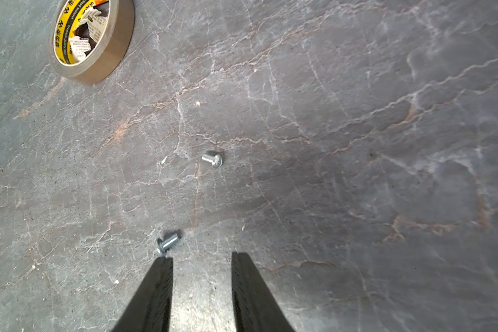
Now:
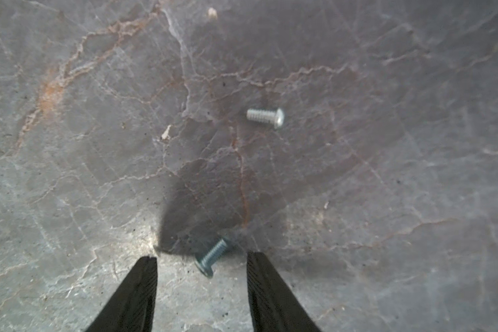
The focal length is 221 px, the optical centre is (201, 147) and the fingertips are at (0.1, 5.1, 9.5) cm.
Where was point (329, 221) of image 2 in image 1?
[244, 241]
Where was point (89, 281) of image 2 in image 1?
[101, 244]
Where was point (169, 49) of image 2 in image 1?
[175, 117]
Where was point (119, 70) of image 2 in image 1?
[151, 124]
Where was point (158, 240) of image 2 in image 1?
[144, 226]
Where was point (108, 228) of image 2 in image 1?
[121, 211]
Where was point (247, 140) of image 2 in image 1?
[203, 173]
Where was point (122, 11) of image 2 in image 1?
[160, 97]
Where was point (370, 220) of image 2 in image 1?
[271, 247]
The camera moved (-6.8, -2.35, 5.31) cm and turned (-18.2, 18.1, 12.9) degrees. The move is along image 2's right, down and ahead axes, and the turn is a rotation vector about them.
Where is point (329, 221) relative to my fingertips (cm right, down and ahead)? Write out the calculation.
Same point in image 1: (244, 241)
Lens distortion: small
Without the rotation = (244, 241) rotated by (18.2, -18.1, -12.9) degrees = (184, 162)
Parallax in x = 184 - 329 = -145 px
Pixels from centre = 184 - 201 = -17 px
Depth = (focal length * move right - pixels from centre * move ahead) / parallax = (221 * (-6.8) - (-17) * 5.31) / (-145) = (-1502.8 - (-90.27)) / (-145) = -1412.53 / (-145) = 9.7 cm
Right of the camera ~ 5.6 cm
Down from the camera ~ 3.1 cm
Offset = (right, down, depth) - fingertips = (5.6, 3.1, 9.7) - (0.1, 5.1, 9.5) = (5.5, -2.0, 0.2) cm
Would the fingertips close on that exact spot? no
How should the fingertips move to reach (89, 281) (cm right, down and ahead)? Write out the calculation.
Same point in image 1: (101, 244)
Lens distortion: small
Without the rotation = (101, 244) rotated by (18.2, -18.1, -12.9) degrees = (38, 208)
Parallax in y = 208 - 281 = -73 px
Pixels from centre = 208 - 147 = 61 px
Depth = (focal length * move down - pixels from centre * move ahead) / parallax = (221 * (-2.35) - 61 * 5.31) / (-73) = (-519.35 - 323.91) / (-73) = -843.26 / (-73) = 11.6 cm
Right of the camera ~ -6.0 cm
Down from the camera ~ 6.7 cm
Offset = (right, down, depth) - fingertips = (-6.0, 6.7, 11.6) - (0.1, 5.1, 9.5) = (-6.1, 1.6, 2.1) cm
Would the fingertips close on that exact spot? no
